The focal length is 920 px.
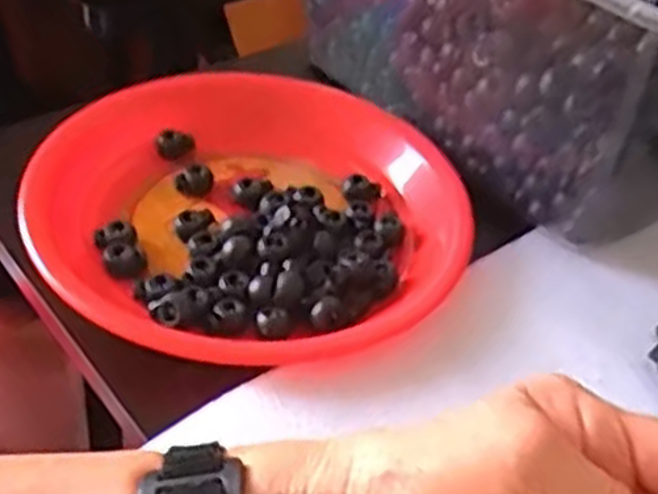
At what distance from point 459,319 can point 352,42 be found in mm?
225

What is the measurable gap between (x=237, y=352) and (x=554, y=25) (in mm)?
230

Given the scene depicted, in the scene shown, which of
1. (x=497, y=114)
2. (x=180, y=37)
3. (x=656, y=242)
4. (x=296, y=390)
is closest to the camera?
(x=296, y=390)

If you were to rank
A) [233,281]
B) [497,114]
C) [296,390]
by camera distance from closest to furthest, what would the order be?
1. [296,390]
2. [233,281]
3. [497,114]

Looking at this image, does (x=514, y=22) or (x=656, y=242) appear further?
(x=656, y=242)

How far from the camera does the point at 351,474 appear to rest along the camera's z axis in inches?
11.56

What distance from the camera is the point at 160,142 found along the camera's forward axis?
0.530m

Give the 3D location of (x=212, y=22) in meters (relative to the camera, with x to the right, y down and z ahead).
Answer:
(-0.097, -0.185, 0.762)

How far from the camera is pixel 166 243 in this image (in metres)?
0.494

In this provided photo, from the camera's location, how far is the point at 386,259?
0.471 m

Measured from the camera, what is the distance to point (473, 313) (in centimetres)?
44.6

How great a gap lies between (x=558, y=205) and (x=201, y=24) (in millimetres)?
379

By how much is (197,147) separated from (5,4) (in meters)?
0.965

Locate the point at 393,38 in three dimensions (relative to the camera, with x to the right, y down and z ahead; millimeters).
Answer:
(37, -122, 548)

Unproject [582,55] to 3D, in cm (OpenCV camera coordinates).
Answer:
(12.1, -9.2, 45.6)

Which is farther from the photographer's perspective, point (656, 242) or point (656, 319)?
point (656, 242)

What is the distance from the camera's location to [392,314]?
1.415 feet

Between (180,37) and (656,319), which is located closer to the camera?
(656,319)

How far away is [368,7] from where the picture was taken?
1.827ft

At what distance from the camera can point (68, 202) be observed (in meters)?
0.473

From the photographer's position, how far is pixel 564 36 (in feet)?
1.548

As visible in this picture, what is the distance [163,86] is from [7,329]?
0.850 metres

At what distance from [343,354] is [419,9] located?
0.211 m
